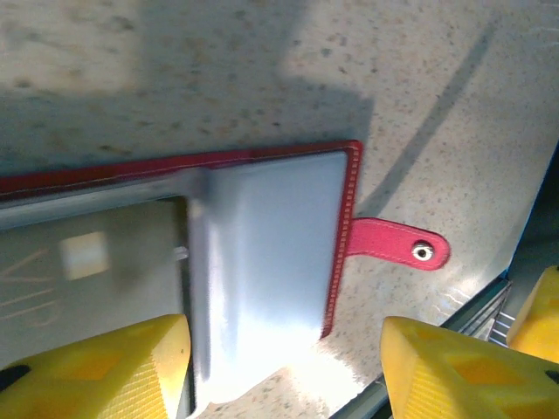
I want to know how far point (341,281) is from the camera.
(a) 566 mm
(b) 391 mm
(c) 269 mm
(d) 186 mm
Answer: d
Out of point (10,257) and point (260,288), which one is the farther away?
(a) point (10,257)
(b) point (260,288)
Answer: b
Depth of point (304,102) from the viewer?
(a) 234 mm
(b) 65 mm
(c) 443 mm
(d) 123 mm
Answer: d
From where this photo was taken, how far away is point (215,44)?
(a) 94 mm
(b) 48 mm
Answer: a
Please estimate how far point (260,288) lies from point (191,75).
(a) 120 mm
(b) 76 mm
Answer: b
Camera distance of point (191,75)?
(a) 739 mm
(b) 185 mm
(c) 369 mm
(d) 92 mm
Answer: d
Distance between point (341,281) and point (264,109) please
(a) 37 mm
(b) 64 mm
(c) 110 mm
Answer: c
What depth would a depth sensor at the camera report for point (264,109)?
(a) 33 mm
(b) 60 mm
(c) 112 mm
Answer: c
